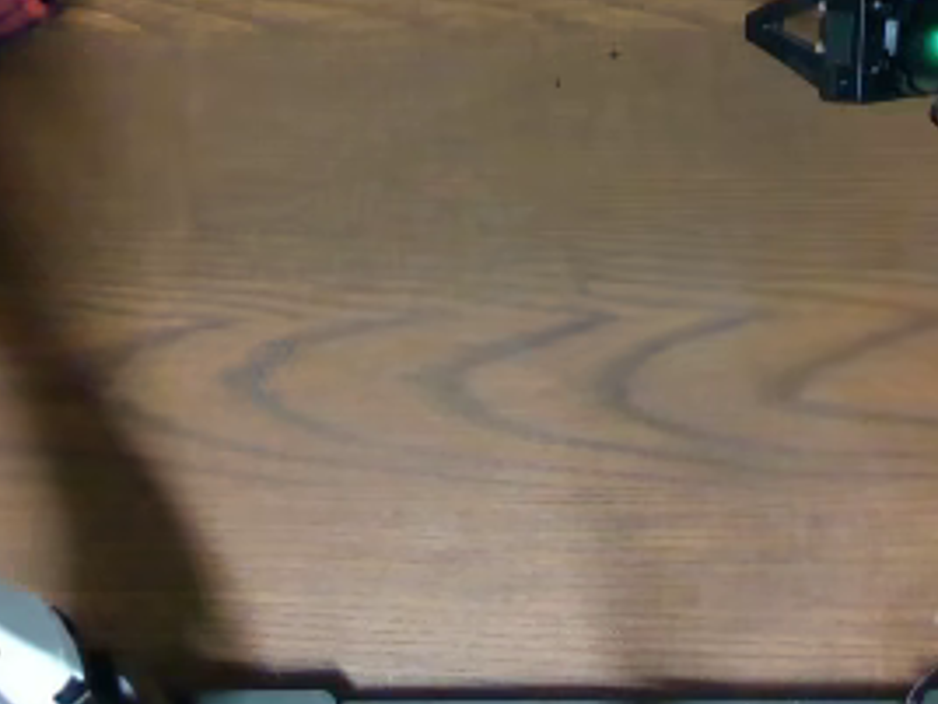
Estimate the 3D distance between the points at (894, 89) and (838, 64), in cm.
3.3
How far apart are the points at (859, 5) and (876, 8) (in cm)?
1.1
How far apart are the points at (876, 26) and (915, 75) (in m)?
0.032
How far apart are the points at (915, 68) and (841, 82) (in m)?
0.037
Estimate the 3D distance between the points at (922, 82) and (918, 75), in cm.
0.5
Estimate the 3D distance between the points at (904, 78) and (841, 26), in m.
0.042
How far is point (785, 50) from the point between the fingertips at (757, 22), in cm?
3.1
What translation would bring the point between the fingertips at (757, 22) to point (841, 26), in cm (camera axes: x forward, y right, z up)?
-6.5, 3.3, -0.6
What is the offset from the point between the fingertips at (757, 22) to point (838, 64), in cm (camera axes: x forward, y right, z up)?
-8.7, 2.7, -2.6
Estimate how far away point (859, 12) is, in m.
0.772
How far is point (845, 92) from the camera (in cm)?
78.0
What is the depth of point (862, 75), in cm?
77.4
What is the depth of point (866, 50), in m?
0.774
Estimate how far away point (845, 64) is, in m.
0.779
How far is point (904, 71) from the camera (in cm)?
78.9
